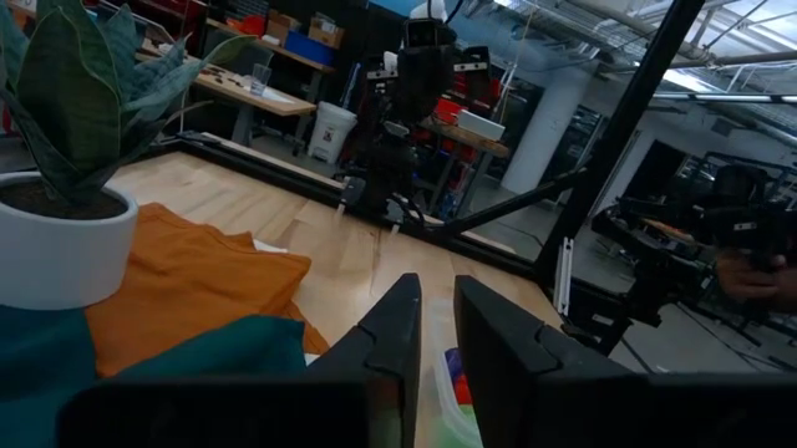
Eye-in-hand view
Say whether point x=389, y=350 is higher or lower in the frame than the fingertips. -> lower
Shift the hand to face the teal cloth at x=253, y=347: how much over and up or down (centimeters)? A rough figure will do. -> 13 cm left, 14 cm down
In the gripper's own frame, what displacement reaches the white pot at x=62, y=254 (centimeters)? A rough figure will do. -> 26 cm left, 6 cm down, 17 cm forward
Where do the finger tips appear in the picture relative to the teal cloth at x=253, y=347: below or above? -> above
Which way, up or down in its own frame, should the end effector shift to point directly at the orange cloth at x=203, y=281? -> down
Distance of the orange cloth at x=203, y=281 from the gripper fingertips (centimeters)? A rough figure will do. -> 34 cm
